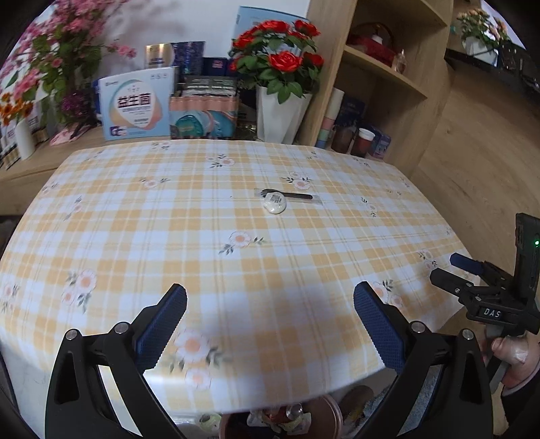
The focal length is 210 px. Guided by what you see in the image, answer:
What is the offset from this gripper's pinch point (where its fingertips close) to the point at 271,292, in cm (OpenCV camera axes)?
(0.4, 5.0, 12.0)

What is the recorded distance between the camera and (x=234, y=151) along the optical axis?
50.3cm

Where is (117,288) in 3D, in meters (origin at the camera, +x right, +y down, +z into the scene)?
(-0.189, 0.081, 0.202)

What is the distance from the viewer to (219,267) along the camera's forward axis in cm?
26.2

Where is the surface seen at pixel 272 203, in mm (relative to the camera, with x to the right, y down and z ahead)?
(7, -37, 355)

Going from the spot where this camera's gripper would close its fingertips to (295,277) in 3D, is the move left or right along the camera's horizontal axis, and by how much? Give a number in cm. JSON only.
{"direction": "right", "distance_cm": 3.7}

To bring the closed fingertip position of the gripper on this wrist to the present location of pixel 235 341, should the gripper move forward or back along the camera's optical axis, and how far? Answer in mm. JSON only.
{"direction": "forward", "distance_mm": 67}

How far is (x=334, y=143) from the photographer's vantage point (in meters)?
0.713

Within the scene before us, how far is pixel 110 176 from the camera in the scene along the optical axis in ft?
1.144

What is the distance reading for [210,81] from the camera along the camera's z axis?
56.3 centimetres

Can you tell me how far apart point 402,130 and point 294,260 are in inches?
30.73

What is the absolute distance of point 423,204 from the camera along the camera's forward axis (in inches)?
21.42

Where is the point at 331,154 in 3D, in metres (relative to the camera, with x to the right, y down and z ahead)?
(0.200, -0.223, 0.618)

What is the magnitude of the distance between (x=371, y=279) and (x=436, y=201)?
2.153 feet

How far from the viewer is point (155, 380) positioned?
14.4 centimetres

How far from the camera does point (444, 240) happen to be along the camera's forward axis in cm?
42.7

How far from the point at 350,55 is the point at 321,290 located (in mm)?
650

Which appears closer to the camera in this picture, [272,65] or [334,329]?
[334,329]

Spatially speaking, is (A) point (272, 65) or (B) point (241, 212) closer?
(B) point (241, 212)

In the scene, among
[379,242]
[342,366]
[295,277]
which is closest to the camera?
[342,366]

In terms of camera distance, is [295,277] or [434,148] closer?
[295,277]

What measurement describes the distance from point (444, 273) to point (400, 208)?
0.376m

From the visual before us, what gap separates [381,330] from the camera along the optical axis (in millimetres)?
74

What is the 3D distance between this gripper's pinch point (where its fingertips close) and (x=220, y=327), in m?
0.121

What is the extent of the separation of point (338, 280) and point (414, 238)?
267 millimetres

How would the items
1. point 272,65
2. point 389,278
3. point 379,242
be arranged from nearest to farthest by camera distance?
point 389,278 < point 379,242 < point 272,65

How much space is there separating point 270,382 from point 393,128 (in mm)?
960
